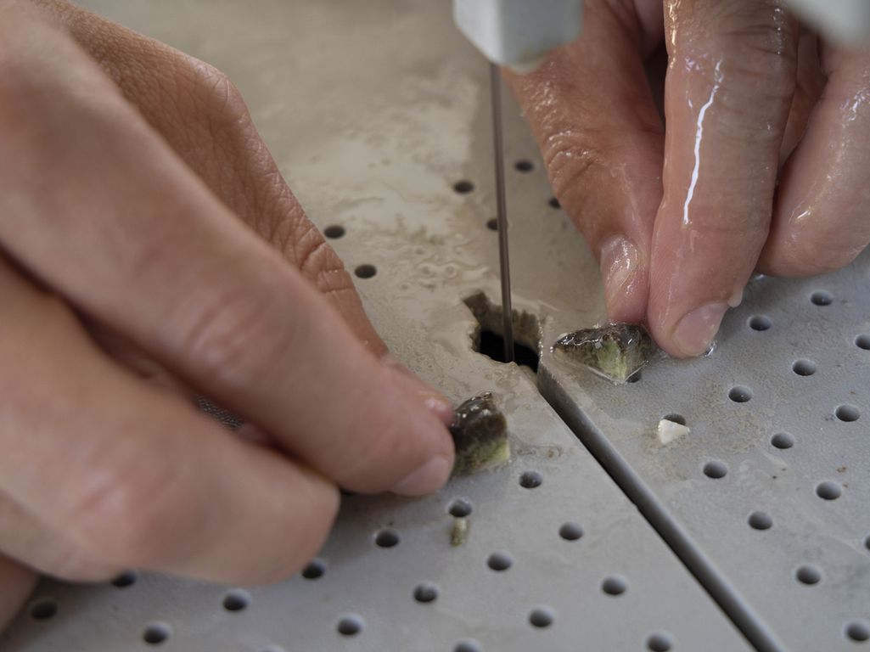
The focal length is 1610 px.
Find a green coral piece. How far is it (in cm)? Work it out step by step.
Position in the image: (609, 349)
Opposite edges: (554, 346), (653, 352)
Size in pixels = √((653 − 554)² + (352 − 346)²) = 99 px
Real size ≈ 1.5 cm
Distance = focal length × real size / size in pixels = 1610 × 1.5 / 99 = 24.4 cm
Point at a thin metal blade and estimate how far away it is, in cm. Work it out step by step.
Position in the image: (502, 214)
Opposite edges: (492, 63), (508, 362)
Size in pixels = √((508 − 492)² + (362 − 63)²) = 299 px
Real size ≈ 4.7 cm
Distance = focal length × real size / size in pixels = 1610 × 4.7 / 299 = 25.3 cm
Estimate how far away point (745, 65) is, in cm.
23.7
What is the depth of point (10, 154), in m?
0.192
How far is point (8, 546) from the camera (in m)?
0.206
